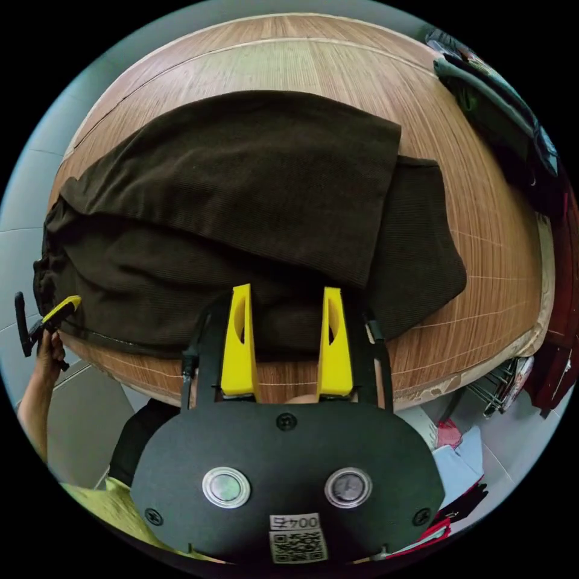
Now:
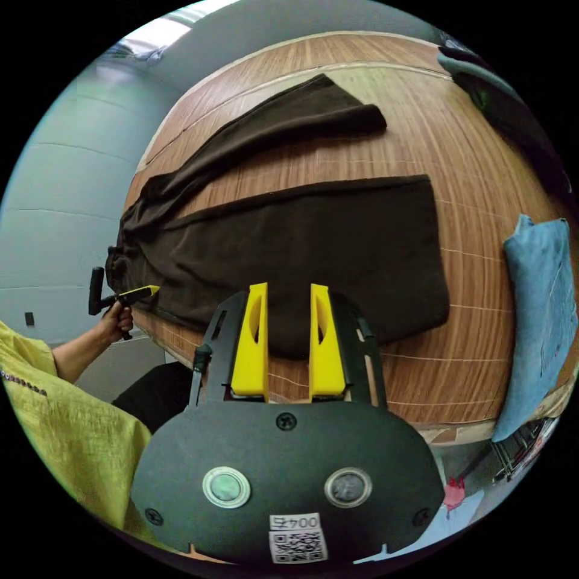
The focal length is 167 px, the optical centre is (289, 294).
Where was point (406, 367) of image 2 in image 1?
[428, 334]
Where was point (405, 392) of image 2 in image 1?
[428, 355]
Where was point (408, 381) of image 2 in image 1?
[430, 346]
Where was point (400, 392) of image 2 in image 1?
[425, 358]
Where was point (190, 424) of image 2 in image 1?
on the gripper
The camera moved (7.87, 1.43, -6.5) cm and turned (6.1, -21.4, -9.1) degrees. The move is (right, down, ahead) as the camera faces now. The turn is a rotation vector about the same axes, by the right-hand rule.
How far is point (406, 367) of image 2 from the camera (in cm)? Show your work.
Same point in image 1: (428, 334)
Lens distortion: too large to triangulate
Depth ~ 14.5 cm
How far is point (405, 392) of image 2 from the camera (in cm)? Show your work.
Same point in image 1: (428, 355)
Lens distortion: too large to triangulate
Depth ~ 14.2 cm
